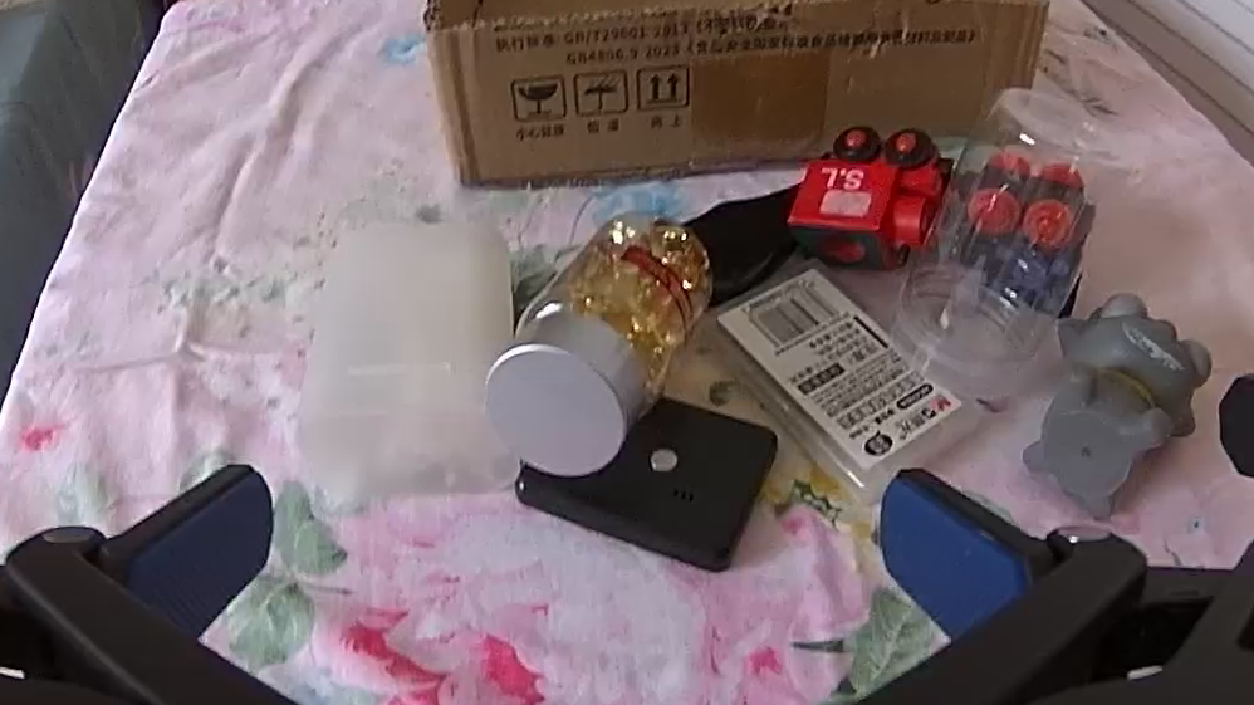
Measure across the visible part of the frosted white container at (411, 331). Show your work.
Actual span ≈ 9.0 cm
Edge pixels: (400, 223), (409, 495)
Span in pixels = √((409 - 400)² + (495 - 223)²) = 272 px
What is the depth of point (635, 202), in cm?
37.4
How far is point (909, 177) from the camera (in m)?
0.319
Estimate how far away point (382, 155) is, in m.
0.410
